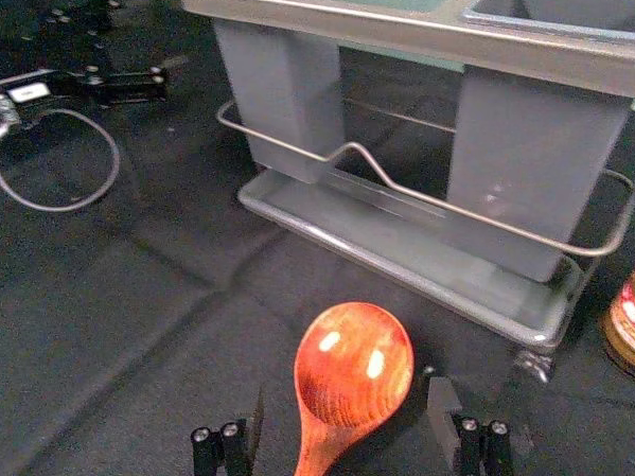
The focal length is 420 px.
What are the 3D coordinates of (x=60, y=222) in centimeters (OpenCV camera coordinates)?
(-22.1, -1.4, 35.7)

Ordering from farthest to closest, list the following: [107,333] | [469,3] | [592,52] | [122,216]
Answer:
[122,216] → [107,333] → [469,3] → [592,52]

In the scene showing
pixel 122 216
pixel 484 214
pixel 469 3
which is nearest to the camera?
pixel 469 3

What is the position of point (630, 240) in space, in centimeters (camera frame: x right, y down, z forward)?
(20.9, 0.1, 27.6)

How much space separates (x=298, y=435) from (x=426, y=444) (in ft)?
0.219

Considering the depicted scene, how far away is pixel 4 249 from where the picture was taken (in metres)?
0.346

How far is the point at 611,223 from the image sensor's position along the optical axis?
0.950ft

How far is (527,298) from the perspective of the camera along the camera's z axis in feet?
0.792

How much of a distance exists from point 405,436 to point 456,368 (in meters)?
0.048

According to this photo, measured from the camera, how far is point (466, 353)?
9.41 inches

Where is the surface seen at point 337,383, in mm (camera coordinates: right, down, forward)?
(11, 77, 220)

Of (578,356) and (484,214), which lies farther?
(578,356)

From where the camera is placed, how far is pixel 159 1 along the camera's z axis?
2.361 ft

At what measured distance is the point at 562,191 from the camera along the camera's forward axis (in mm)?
170

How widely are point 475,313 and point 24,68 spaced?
1.117ft

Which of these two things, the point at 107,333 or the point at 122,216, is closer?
the point at 107,333

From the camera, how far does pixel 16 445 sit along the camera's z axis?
23.6 centimetres

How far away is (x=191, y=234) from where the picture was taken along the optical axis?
327 mm

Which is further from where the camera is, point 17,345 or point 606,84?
point 17,345

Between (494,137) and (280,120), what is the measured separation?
130 millimetres

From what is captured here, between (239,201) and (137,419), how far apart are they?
0.575 feet

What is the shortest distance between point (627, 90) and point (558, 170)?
4.4cm

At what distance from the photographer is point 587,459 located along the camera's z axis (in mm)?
198
